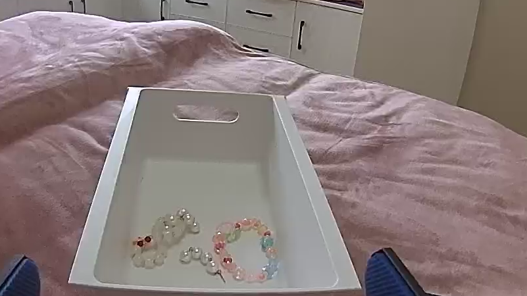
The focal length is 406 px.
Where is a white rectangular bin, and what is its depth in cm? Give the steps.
Pixel: (99, 227)
Edge pixels: (86, 220), (338, 233)
Size in pixels = √((338 − 86)² + (233 − 220)²) = 252 px
Actual size ≈ 18.2 cm
Distance = focal length × actual size ÷ size in pixels = 406 × 18.2 ÷ 252 = 29.3 cm
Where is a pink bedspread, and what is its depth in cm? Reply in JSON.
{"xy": [467, 200], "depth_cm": 44.0}
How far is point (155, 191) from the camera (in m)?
0.461
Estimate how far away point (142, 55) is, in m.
0.753
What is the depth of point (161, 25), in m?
0.908
